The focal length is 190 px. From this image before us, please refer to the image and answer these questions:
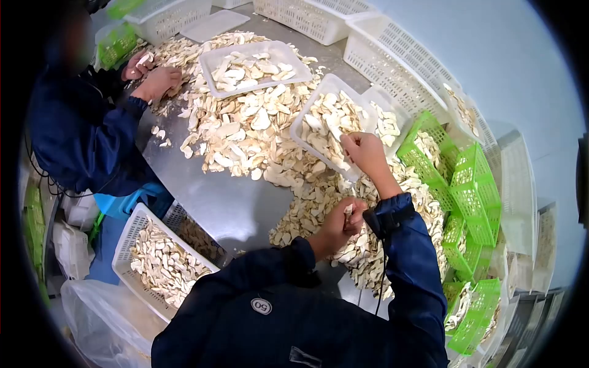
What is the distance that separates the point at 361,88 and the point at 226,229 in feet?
2.068

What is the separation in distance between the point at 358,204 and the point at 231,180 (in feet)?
0.964

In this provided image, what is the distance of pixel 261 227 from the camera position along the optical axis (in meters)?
0.414

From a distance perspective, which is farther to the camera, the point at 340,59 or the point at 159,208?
the point at 159,208

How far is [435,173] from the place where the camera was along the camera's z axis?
0.479m

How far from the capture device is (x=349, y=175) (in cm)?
45.8

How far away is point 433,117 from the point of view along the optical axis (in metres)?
0.532

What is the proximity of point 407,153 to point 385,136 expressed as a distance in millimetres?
98

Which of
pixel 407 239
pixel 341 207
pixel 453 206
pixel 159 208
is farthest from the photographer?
pixel 159 208

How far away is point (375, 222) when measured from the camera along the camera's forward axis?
365 mm

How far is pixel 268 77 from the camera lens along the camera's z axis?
0.416m

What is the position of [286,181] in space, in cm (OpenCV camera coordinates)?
(-4.2, -0.1, 44.5)

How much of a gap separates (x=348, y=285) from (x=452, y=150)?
0.625m

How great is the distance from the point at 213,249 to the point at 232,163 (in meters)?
0.761

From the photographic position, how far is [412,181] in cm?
52.2

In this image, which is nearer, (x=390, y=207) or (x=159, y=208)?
(x=390, y=207)

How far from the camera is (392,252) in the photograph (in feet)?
0.991

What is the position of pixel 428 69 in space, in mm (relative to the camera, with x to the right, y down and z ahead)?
(619, -562, 659)

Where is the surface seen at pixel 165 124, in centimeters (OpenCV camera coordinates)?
(-39.4, -16.2, 40.8)

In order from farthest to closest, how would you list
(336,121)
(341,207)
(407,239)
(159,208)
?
(159,208) → (336,121) → (341,207) → (407,239)

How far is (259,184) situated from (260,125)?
14.0 centimetres

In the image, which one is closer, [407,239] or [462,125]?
[407,239]

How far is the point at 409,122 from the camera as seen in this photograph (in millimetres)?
623
